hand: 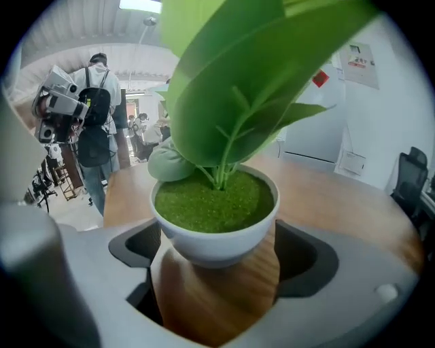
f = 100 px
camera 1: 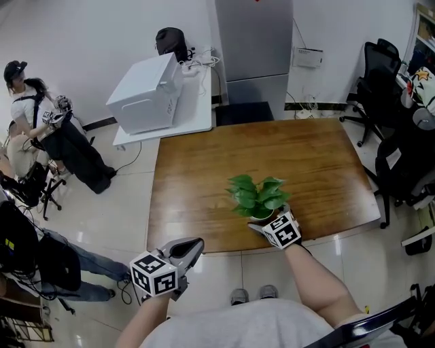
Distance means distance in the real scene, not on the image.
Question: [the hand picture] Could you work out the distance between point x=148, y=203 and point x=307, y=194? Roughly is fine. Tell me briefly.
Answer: 34 cm

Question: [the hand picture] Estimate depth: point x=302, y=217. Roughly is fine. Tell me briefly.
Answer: I'd estimate 13 cm.

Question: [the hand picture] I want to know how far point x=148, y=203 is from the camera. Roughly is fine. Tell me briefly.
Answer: Around 17 cm.

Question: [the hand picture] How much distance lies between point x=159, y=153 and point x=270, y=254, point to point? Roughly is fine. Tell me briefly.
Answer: About 16 cm apart.

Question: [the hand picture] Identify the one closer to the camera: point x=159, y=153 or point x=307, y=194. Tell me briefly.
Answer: Pretty sure it's point x=159, y=153.

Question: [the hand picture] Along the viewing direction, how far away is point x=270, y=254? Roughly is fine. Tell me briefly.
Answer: Depth: 9 cm.

